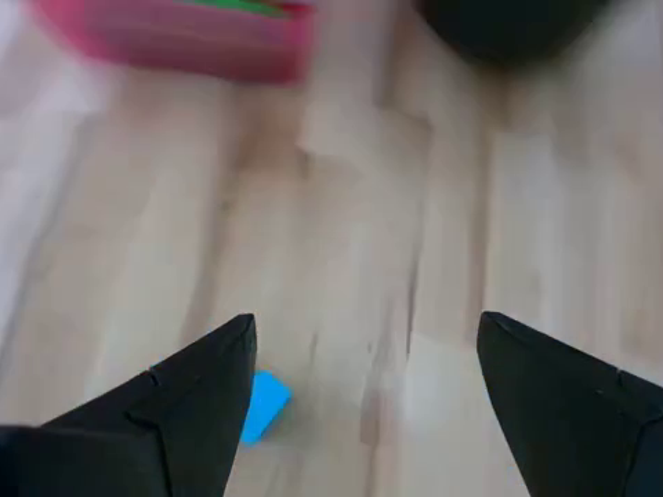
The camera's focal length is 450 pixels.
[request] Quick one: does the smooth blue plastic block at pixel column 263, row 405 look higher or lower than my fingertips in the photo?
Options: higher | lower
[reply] lower
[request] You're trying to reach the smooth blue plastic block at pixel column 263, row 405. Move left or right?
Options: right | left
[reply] left
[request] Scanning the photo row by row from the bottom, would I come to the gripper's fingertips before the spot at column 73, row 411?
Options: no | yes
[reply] no
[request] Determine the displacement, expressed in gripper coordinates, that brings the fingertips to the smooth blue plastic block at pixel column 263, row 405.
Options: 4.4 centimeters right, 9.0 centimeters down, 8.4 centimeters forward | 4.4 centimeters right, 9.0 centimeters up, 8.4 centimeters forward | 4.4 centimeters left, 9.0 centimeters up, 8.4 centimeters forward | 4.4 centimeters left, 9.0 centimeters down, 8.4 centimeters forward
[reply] 4.4 centimeters left, 9.0 centimeters down, 8.4 centimeters forward
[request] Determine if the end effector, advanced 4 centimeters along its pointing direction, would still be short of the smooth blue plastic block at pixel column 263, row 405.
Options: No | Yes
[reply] Yes
